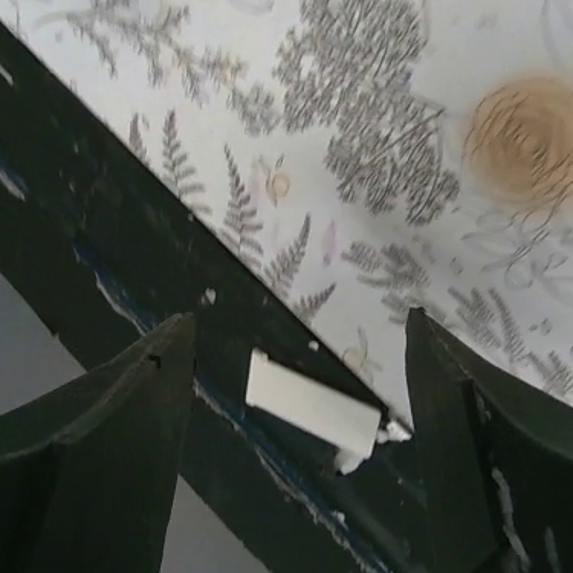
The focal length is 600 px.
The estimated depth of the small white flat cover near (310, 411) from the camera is 25.3 cm.
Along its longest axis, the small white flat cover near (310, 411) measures 6.1 cm.
